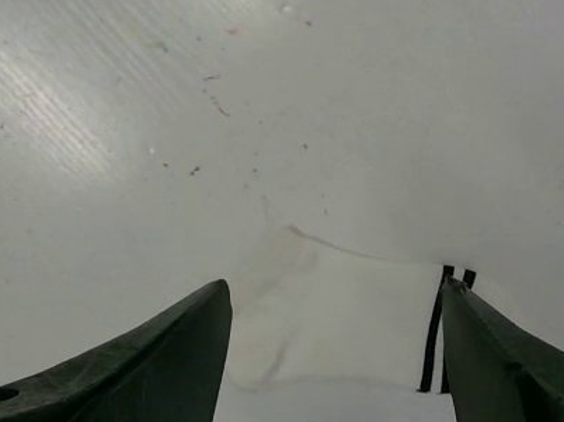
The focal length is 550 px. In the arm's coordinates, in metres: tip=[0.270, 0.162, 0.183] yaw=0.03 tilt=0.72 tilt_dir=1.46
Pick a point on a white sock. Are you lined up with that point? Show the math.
White sock: at (321, 311)
Spot straight below the gripper: (312, 208)
Gap right in the picture ~ 0.005 m
Gap up in the picture ~ -0.062 m
Picture right, in the arm's axes = (cos(yaw), sin(yaw)) = (cos(0.03), sin(0.03)) = (1.000, 0.030)
Picture up, in the arm's axes = (-sin(yaw), cos(yaw)) = (-0.030, 1.000)
Move = gap right * picture right + gap up * picture up = 0.005 * (1.000, 0.030) + (-0.062) * (-0.030, 1.000) = (0.007, -0.062) m
New position = tip + move = (0.270, 0.162) + (0.007, -0.062) = (0.277, 0.100) m
Distance to move = sqrt(0.007**2 + (-0.062)**2) = 0.062 m
Lined up (within 0.02 m)? 0.062 >= 0.02, so no
